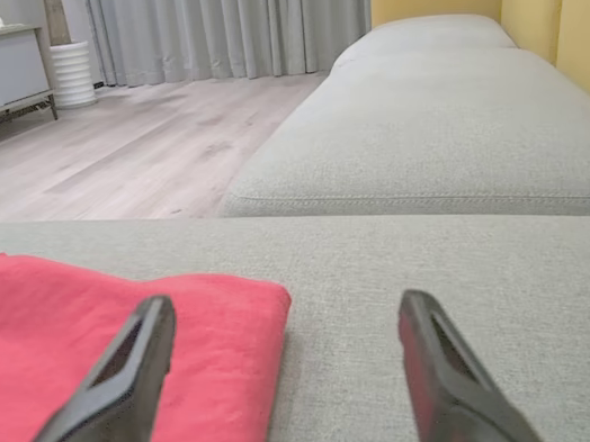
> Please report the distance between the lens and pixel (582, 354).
0.27 metres
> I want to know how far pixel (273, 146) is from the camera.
0.80 metres
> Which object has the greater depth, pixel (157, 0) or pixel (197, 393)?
Pixel (157, 0)
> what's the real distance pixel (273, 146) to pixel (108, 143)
1.87 metres
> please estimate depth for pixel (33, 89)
2.92 metres
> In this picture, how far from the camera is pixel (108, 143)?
2.47 metres
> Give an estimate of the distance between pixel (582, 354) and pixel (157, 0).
4.00 metres
